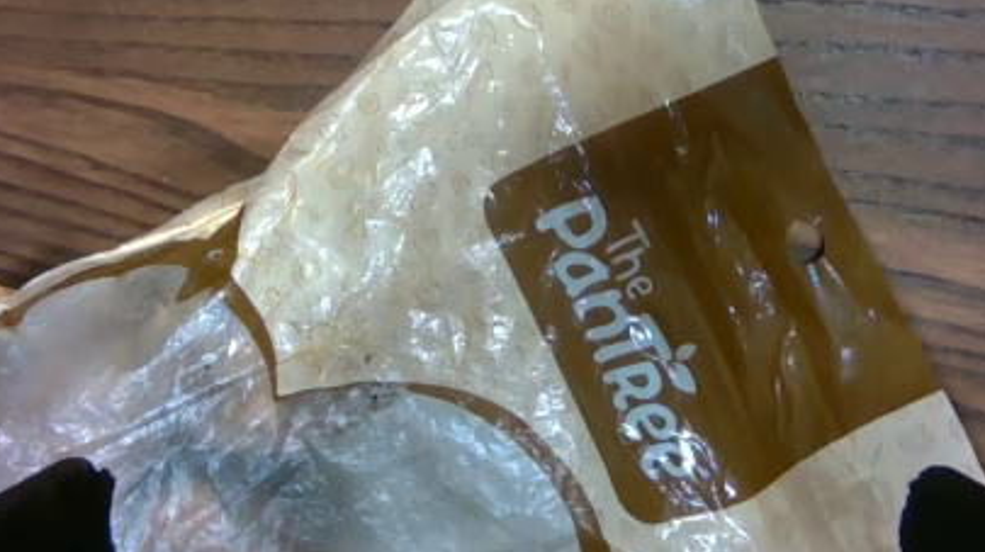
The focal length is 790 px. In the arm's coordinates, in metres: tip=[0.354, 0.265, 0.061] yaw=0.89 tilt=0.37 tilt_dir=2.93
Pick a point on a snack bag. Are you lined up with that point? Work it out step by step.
Snack bag: at (497, 392)
Spot straight below the gripper: (574, 378)
Error right in the picture ≈ -0.015 m
Error up in the picture ≈ -0.003 m
Picture right, in the arm's axes = (cos(yaw), sin(yaw)) = (cos(0.89), sin(0.89)) = (0.629, 0.777)
Picture up, in the arm's axes = (-sin(yaw), cos(yaw)) = (-0.777, 0.629)
Move = error right × picture right + error up × picture up = -0.015 × (0.629, 0.777) + (-0.003) × (-0.777, 0.629) = (-0.007, -0.014) m
Target = tip + move = (0.354, 0.265) + (-0.007, -0.014) = (0.347, 0.251) m
Length of the move = √((-0.007)² + (-0.014)²) = 0.016 m
Lined up (within 0.02 m)? 0.016 < 0.02, so yes
